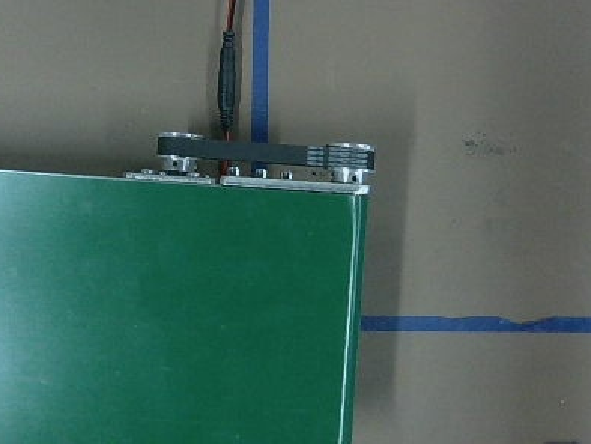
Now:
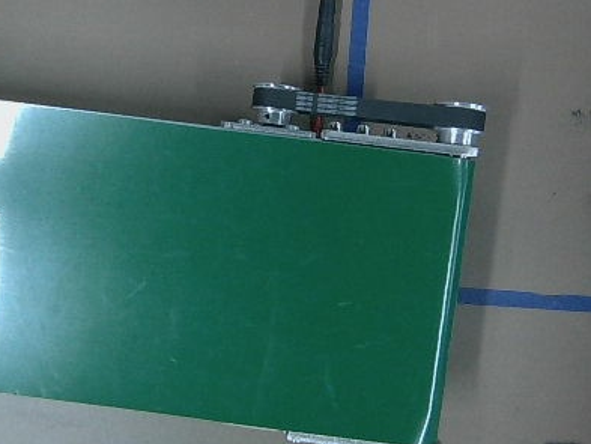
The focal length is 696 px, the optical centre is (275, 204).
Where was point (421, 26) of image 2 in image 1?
[319, 69]
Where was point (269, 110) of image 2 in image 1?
[174, 158]
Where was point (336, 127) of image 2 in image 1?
[234, 172]
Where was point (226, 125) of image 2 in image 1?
[129, 176]
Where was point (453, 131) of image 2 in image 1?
[345, 171]
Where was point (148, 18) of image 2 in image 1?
[56, 73]
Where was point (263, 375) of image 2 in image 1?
[179, 415]
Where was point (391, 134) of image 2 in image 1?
[287, 176]
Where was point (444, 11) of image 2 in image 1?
[340, 54]
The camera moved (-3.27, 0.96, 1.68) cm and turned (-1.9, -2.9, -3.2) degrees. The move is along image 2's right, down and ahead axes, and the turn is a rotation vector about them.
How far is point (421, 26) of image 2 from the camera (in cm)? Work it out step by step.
Match in image 1: (319, 69)
Lens distortion: small
Without the rotation = (319, 69) rotated by (1.9, 2.9, 3.2) degrees = (363, 48)
Parallax in x = 363 - 421 = -58 px
Pixels from centre = 363 - 275 = 88 px
Depth = (focal length * move right - pixels from centre * move ahead) / parallax = (696 * (-3.27) - 88 * 1.68) / (-58) = (-2275.92 - 147.84) / (-58) = -2423.76 / (-58) = 41.8 cm
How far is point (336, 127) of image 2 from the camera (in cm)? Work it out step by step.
Match in image 1: (234, 172)
Lens distortion: small
Without the rotation = (234, 172) rotated by (1.9, 2.9, 3.2) degrees = (272, 148)
Parallax in x = 272 - 336 = -64 px
Pixels from centre = 272 - 275 = -3 px
Depth = (focal length * move right - pixels from centre * move ahead) / parallax = (696 * (-3.27) - (-3) * 1.68) / (-64) = (-2275.92 - (-5.04)) / (-64) = -2270.88 / (-64) = 35.5 cm
